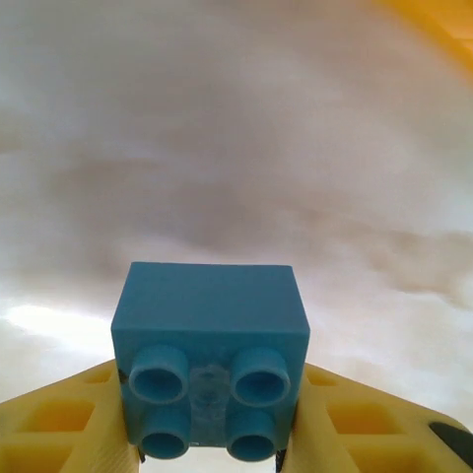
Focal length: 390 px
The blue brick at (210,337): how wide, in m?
0.033 m.
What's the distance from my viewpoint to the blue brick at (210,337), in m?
0.067 m.
